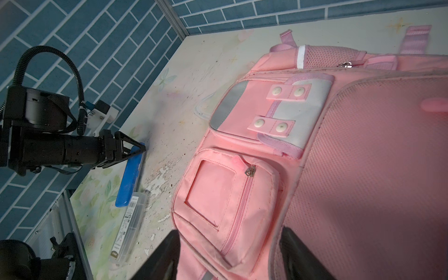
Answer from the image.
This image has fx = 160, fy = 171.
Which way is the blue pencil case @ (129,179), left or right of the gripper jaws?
Left
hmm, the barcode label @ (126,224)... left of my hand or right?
Left
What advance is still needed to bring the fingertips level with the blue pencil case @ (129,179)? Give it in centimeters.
Approximately 25.2 cm
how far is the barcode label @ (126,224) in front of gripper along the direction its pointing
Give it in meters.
Approximately 0.163 m
